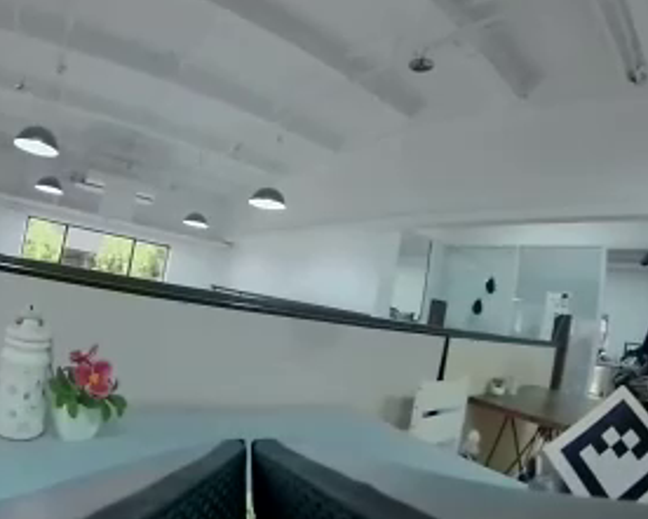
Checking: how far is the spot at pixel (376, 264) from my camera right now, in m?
5.02
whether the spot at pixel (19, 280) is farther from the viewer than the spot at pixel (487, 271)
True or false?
false
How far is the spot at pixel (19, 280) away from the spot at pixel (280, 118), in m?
4.67
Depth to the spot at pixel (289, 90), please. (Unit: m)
4.21
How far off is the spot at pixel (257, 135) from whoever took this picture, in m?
5.06
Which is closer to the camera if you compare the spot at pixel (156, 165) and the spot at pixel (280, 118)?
spot at pixel (280, 118)
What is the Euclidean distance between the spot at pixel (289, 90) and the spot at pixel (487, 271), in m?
3.66
